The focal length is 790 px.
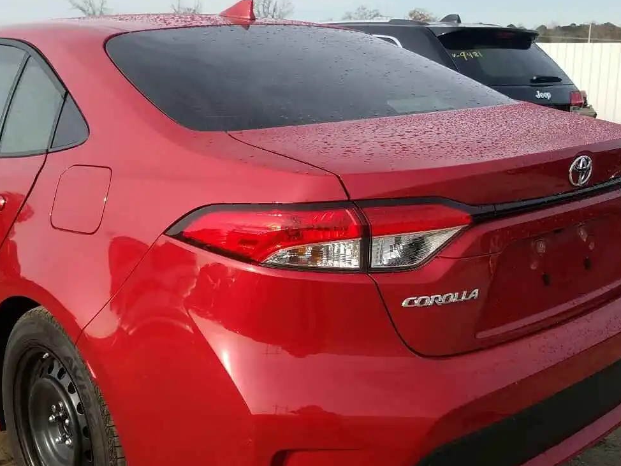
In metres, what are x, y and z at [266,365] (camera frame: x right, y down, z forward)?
(-0.10, 0.29, 1.74)

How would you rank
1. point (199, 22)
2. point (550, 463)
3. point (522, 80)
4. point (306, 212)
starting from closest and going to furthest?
point (306, 212)
point (550, 463)
point (199, 22)
point (522, 80)

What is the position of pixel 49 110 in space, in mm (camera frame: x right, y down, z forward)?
(-809, -381, 2393)

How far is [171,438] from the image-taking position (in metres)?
1.89

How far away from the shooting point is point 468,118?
2.40 meters

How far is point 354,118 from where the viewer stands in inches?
90.0

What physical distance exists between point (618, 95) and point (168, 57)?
20157 millimetres

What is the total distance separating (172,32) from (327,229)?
51.2 inches

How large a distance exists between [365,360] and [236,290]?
32 centimetres

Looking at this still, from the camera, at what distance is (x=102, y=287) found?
1.98m

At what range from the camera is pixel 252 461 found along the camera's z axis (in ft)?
5.83

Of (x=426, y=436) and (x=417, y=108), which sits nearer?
(x=426, y=436)

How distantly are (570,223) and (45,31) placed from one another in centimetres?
177

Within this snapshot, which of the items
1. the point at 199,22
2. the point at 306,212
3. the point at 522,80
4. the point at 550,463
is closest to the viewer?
the point at 306,212

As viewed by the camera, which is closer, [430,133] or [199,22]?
[430,133]

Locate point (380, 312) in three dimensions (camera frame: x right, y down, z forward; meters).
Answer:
(0.15, 0.17, 1.76)

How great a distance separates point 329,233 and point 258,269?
17 cm

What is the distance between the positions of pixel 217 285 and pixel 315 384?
0.31m

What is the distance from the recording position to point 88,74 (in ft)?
7.62

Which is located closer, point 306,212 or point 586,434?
point 306,212

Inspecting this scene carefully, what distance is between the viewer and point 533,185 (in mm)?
1974

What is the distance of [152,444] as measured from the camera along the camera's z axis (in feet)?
6.37

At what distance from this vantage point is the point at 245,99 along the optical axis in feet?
7.40
